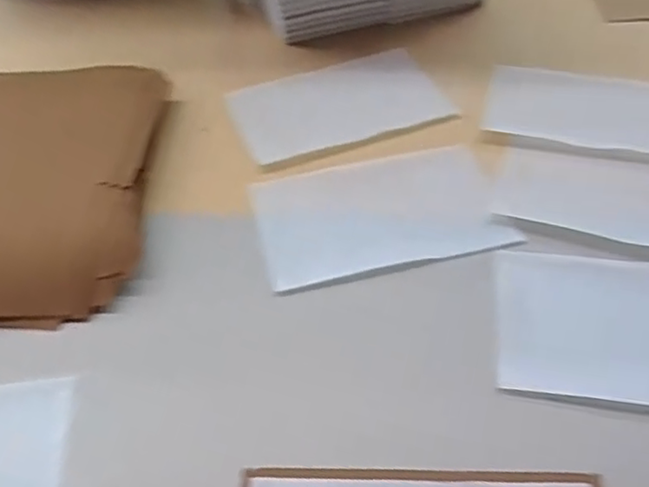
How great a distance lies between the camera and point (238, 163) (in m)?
0.505

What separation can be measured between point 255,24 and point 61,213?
0.325 meters

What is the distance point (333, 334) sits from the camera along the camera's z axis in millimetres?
436

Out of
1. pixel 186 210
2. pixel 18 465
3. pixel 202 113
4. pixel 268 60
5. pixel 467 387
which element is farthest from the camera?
pixel 268 60

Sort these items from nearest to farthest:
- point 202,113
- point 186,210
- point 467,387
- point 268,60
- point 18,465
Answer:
point 18,465 → point 467,387 → point 186,210 → point 202,113 → point 268,60

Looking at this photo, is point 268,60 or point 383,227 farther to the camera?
point 268,60

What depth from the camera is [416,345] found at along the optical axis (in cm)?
43.1

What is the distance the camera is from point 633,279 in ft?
1.385

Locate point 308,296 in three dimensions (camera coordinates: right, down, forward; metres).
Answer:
(-0.011, 0.036, 0.438)

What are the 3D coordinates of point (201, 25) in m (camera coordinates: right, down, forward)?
(-0.128, -0.228, 0.669)

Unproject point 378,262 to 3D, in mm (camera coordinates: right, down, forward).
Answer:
(38, 13, 451)

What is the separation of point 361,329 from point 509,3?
411 millimetres

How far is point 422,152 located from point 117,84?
0.871 feet

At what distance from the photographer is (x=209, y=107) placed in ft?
1.810

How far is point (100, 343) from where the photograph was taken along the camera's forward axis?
402mm

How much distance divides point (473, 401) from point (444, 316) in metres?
0.058

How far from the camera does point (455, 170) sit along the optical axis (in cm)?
50.2

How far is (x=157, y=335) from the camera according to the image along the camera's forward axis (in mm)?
413

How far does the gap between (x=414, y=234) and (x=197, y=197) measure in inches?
6.40

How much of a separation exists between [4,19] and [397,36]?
1.352ft

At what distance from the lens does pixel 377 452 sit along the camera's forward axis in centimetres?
41.2

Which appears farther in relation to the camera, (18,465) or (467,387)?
(467,387)

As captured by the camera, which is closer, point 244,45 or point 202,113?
point 202,113
